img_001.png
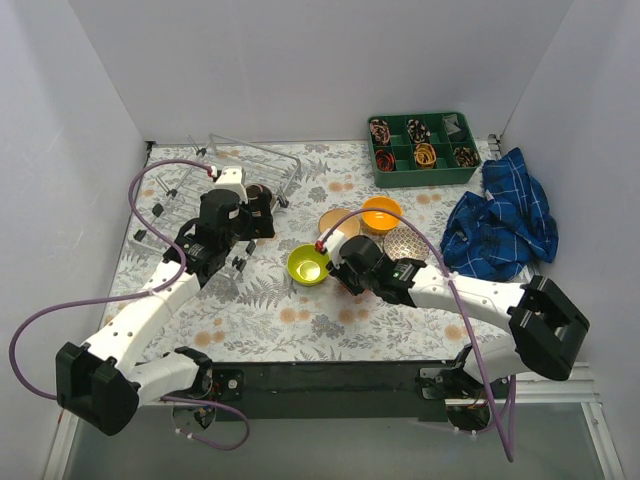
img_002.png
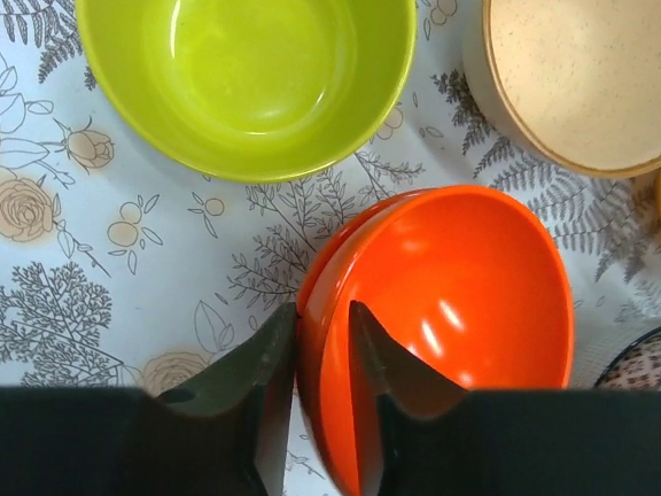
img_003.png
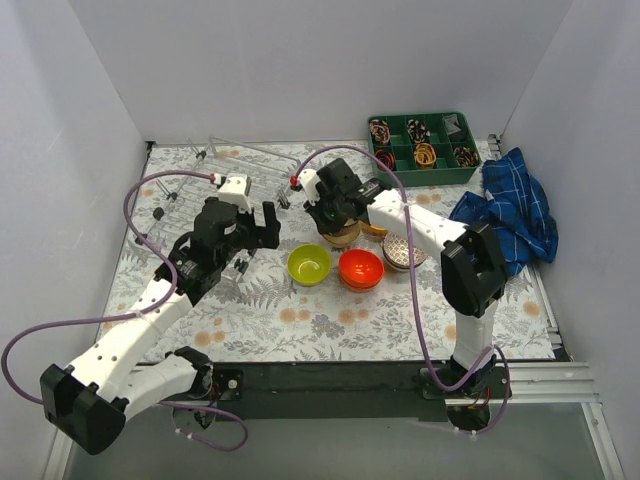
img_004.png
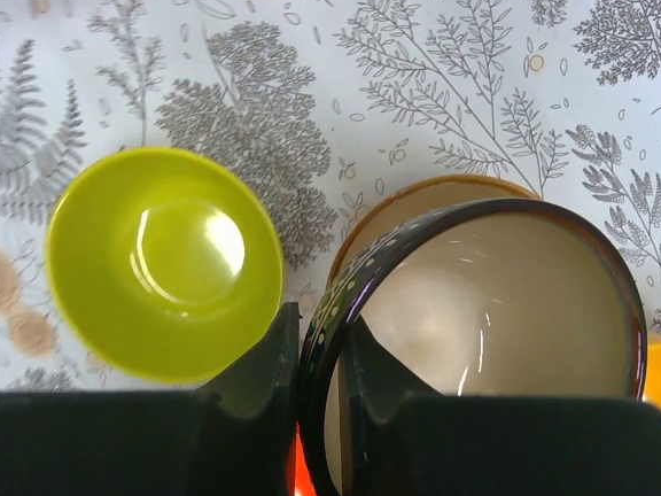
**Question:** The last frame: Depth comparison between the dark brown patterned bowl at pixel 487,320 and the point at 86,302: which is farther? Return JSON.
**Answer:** {"result": "point at 86,302"}

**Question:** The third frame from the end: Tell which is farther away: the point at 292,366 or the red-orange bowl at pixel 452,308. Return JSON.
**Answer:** {"result": "red-orange bowl at pixel 452,308"}

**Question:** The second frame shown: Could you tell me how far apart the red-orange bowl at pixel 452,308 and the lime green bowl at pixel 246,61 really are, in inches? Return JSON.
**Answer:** {"result_in": 5.3}

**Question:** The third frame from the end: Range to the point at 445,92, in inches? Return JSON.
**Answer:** {"result_in": 8.6}

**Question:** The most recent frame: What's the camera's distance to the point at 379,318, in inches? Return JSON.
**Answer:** {"result_in": 6.6}

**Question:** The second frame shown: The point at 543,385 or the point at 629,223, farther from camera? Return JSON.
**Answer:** {"result": "point at 629,223"}

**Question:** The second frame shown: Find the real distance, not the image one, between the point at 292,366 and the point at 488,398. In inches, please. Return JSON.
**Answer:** {"result_in": 4.1}

